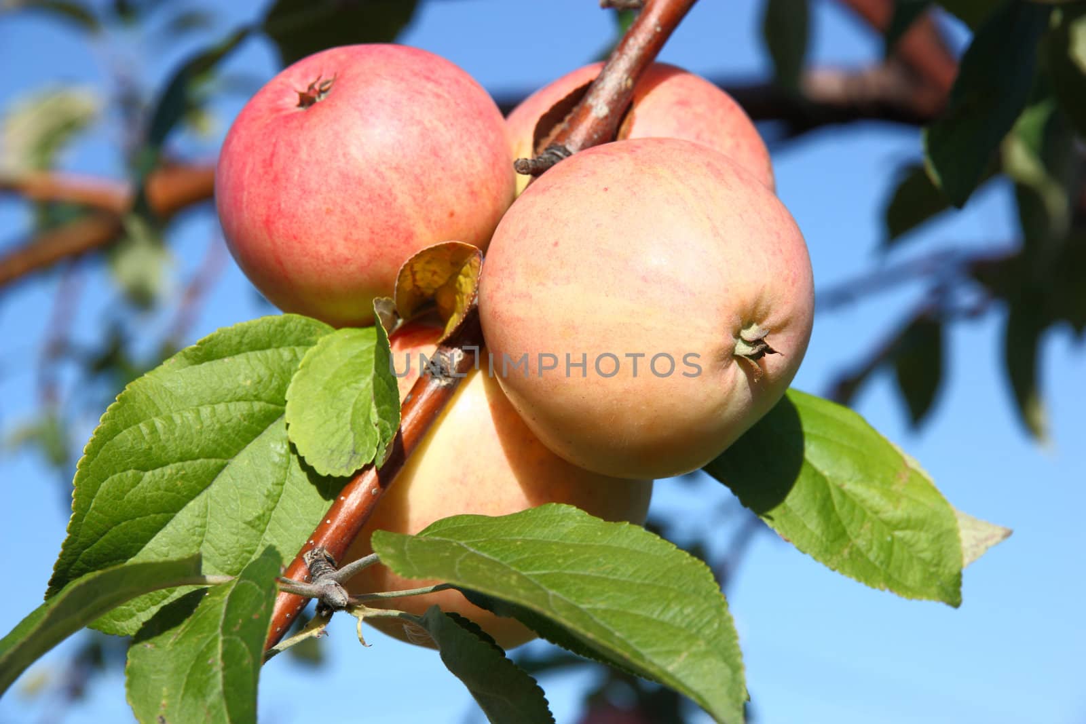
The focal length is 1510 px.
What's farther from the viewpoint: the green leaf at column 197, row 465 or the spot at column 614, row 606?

The green leaf at column 197, row 465

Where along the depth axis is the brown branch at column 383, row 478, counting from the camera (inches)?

12.2 inches

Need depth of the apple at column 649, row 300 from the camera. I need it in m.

0.290 metres

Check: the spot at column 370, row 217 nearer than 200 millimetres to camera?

No

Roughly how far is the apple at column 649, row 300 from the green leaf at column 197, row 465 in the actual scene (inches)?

3.9 inches

